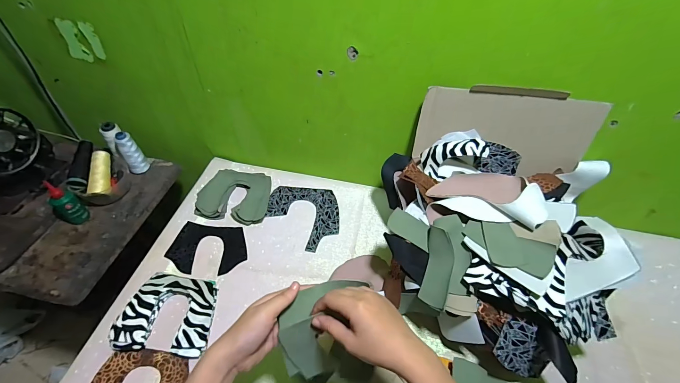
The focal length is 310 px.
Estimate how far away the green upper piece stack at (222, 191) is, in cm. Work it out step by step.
Edges: (196, 197), (269, 197)
True size ≈ 17.5 cm
Size in the image = 269 − 196 = 73 px
Depth = focal length × true size ÷ size in the image = 310 × 17.5 ÷ 73 = 74.3 cm
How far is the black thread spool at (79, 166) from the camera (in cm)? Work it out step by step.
Edges: (84, 140), (75, 191)
True size ≈ 12.1 cm
Size in the image = √((84 − 75)² + (191 − 140)²) = 52 px
Depth = focal length × true size ÷ size in the image = 310 × 12.1 ÷ 52 = 72.1 cm
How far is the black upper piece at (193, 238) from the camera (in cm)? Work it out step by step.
Edges: (166, 251), (247, 259)
True size ≈ 17.6 cm
Size in the image = √((247 − 166)² + (259 − 251)²) = 81 px
Depth = focal length × true size ÷ size in the image = 310 × 17.6 ÷ 81 = 67.4 cm
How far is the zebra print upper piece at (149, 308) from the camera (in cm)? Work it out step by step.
Edges: (111, 325), (211, 325)
True size ≈ 18.2 cm
Size in the image = 211 − 111 = 100 px
Depth = focal length × true size ÷ size in the image = 310 × 18.2 ÷ 100 = 56.4 cm
